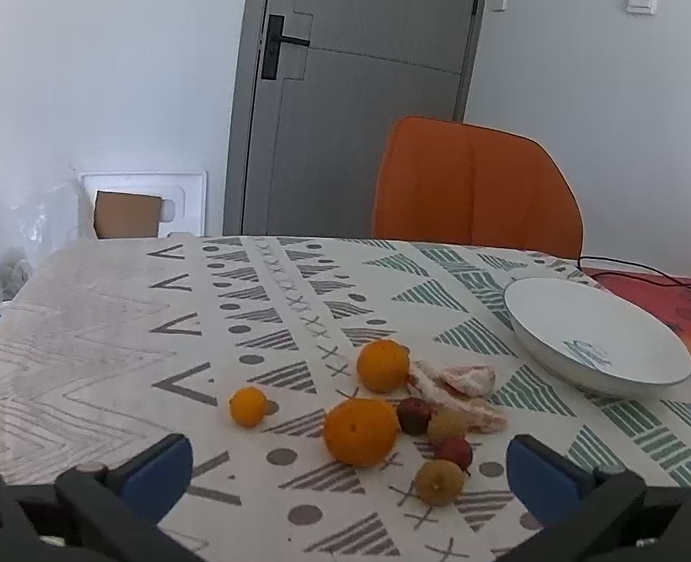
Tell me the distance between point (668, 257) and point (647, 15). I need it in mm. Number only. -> 635
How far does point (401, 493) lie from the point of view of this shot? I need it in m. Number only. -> 0.267
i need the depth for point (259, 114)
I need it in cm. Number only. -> 166.4
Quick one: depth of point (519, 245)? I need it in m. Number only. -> 0.988
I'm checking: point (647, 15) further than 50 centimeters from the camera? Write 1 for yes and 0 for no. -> 1
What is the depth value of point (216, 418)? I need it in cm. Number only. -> 30.2
